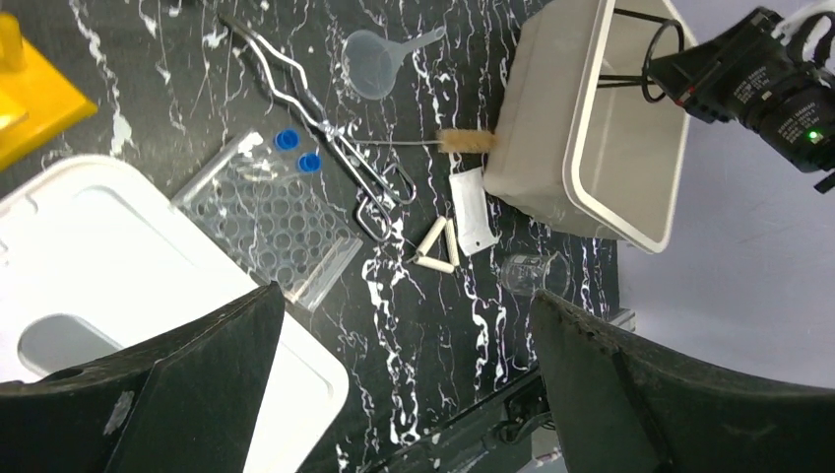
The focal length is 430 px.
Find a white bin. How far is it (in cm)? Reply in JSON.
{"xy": [554, 182], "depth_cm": 41.4}
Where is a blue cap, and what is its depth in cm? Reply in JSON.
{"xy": [286, 140], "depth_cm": 35.2}
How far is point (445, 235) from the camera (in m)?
0.48
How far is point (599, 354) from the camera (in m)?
0.09
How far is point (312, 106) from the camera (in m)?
0.38
